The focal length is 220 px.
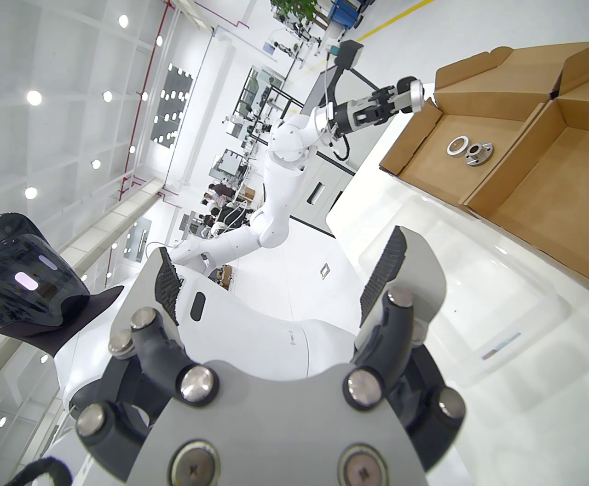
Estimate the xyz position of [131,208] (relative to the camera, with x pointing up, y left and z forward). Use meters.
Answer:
(0.711, 3.667, 5.395)

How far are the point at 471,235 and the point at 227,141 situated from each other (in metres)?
5.91

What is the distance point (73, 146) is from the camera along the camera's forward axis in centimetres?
370.9

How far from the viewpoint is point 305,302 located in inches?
108.35

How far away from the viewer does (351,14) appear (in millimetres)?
4055

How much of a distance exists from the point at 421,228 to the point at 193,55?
6.42 m

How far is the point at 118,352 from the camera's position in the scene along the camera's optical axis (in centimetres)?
7.0

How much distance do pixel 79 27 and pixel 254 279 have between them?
4.90 m

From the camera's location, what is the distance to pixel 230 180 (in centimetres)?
439.4

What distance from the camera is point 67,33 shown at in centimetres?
269.6

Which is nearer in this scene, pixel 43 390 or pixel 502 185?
pixel 502 185

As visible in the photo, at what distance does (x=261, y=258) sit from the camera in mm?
4909

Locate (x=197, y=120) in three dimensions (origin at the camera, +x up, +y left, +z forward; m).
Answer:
(2.855, 2.061, 5.331)

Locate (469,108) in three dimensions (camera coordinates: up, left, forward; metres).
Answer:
(0.308, -0.449, 0.479)

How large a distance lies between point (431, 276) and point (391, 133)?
0.86 meters

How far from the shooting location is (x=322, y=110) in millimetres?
422

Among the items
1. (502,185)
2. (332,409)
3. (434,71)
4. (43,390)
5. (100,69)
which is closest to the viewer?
(332,409)

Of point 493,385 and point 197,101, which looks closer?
point 493,385

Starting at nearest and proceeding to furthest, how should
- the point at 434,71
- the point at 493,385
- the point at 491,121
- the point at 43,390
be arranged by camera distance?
the point at 493,385 < the point at 491,121 < the point at 434,71 < the point at 43,390

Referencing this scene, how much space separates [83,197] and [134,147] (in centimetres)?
162.6

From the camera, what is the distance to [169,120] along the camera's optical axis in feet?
17.32

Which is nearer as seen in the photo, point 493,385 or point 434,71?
point 493,385

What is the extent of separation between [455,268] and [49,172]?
519.7cm
